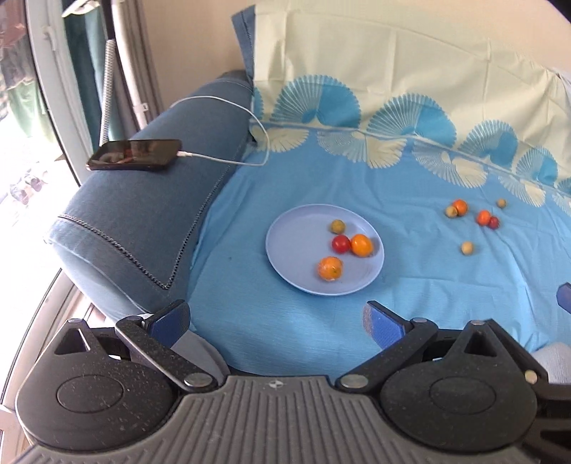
Query: Which side of the phone, right or left in the camera view, faces away from the red tomato at 339,243?
Result: left
Query: In a mirrored copy of this image, which would be further left, the phone or the red tomato at 339,243?
Result: the red tomato
Query: Scrolling through this picture from its lower end, which of the red tomato at 339,243 or the phone do you come across first?
Result: the red tomato
Query: Reading the image line by line, starting at the top like a page of text, which of the phone or the red tomato at 339,243 comes earlier?
Result: the phone
